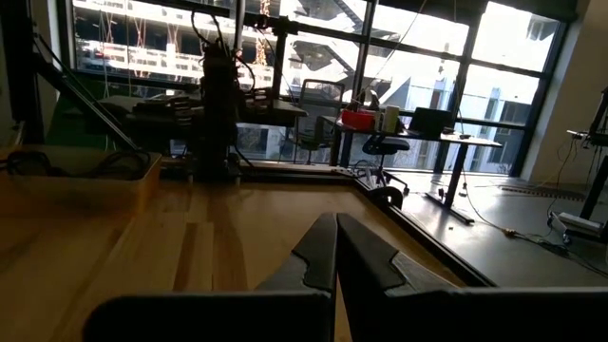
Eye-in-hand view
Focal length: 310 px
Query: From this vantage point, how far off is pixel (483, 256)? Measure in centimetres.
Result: I'd say 239.2 centimetres.
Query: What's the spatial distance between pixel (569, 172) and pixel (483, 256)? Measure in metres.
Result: Estimated: 3.605 metres.
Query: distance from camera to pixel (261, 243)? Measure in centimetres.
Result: About 49.4 centimetres from the camera.
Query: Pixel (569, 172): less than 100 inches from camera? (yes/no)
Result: no
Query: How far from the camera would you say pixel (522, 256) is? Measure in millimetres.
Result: It's about 2469 millimetres away.
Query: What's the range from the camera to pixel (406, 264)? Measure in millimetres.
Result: About 68 millimetres from the camera.
